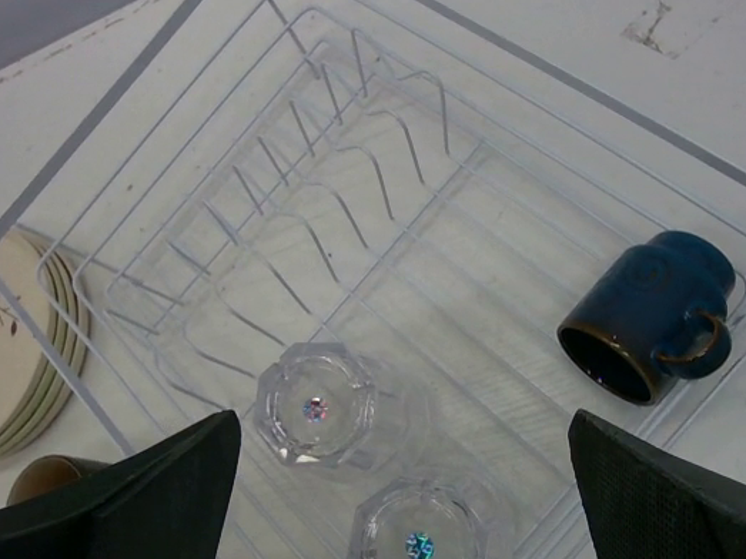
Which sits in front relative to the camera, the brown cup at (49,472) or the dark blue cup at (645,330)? the dark blue cup
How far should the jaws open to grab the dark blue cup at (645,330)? about 9.3 centimetres
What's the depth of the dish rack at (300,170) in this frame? about 45.0 centimetres
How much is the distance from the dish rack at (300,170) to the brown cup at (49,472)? about 28.5 centimetres
